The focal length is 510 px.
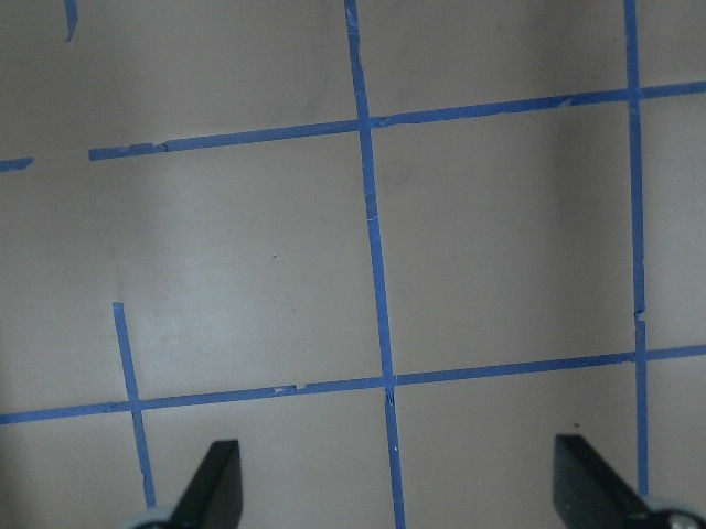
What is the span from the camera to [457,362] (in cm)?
48.7

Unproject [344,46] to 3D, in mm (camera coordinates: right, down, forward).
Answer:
(-9, -190, 447)

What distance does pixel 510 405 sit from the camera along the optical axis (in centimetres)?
49.3

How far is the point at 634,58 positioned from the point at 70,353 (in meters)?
0.582

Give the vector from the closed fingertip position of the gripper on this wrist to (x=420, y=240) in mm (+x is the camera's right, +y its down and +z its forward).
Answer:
(48, -80, 311)

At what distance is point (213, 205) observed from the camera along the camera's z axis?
46.8 cm

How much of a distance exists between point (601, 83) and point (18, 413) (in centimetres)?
62.7

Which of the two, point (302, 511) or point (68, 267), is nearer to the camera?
point (68, 267)

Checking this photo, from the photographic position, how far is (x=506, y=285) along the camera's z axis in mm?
476

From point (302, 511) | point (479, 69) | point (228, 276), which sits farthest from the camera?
point (302, 511)

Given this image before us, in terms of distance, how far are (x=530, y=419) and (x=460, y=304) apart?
13.3cm

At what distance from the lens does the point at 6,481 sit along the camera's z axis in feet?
1.674

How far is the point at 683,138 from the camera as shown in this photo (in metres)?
0.454

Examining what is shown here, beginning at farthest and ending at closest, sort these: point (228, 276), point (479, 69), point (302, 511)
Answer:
point (302, 511) → point (228, 276) → point (479, 69)

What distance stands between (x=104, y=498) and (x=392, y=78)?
49.3 centimetres

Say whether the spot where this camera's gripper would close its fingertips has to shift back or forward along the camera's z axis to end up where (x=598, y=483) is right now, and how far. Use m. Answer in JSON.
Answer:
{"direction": "back", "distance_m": 0.043}

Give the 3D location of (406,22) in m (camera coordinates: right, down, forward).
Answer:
(0.044, -0.209, 0.443)

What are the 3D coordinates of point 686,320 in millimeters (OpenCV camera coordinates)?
(310, 52, 478)

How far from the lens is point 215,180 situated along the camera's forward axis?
0.465 meters

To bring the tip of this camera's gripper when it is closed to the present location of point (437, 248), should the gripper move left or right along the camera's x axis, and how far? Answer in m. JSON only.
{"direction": "right", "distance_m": 0.064}

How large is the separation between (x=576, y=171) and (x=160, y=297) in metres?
0.398

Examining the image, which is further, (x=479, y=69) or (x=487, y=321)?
(x=487, y=321)

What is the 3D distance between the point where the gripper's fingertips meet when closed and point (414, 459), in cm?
37.0

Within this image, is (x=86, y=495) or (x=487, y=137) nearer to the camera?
(x=487, y=137)

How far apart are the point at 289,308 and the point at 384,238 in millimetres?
110

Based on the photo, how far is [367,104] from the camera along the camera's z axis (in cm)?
45.4

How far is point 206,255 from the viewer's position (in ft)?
1.559
